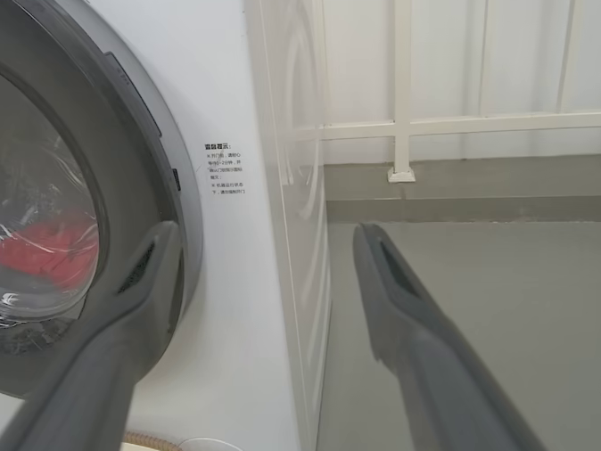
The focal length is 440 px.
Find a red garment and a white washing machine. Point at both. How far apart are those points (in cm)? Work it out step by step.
Red garment: at (49, 250), depth ≈ 55.4 cm
White washing machine: at (9, 14), depth ≈ 30.2 cm
Gap in the image plane ≈ 21.4 cm
Depth gap = 55.4 − 30.2 = 25.2 cm
Total distance = √(gap in the image plane² + depth gap²) = √(21.4² + 25.2²) = 33.1 cm
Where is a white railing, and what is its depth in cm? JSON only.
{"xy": [401, 127], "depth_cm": 125.6}
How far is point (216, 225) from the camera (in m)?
0.393
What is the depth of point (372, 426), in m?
0.660
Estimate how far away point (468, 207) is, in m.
1.153
